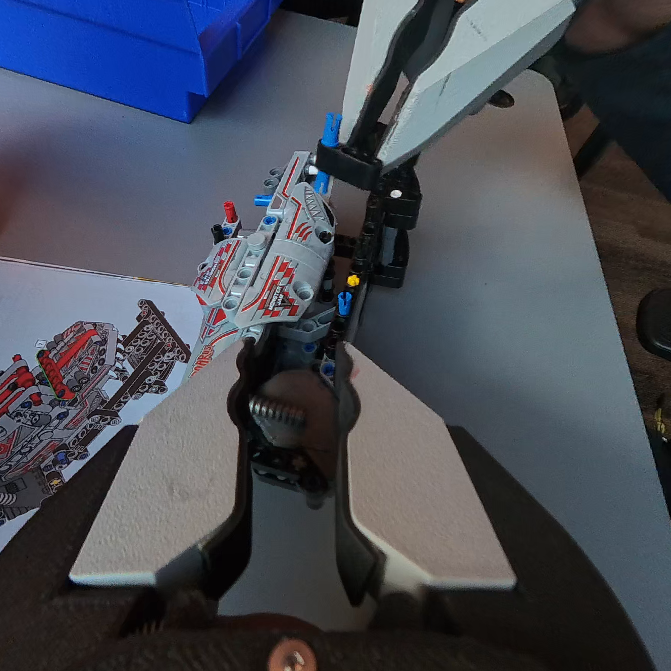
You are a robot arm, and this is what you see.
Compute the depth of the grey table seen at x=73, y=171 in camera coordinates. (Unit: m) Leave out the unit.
0.265
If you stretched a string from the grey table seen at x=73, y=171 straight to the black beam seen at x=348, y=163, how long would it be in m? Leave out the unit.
0.222
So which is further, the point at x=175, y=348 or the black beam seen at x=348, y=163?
point at x=175, y=348
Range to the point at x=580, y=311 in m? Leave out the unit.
0.284
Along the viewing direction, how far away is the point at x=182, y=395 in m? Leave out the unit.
0.099
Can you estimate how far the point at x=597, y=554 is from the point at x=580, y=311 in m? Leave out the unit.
0.153
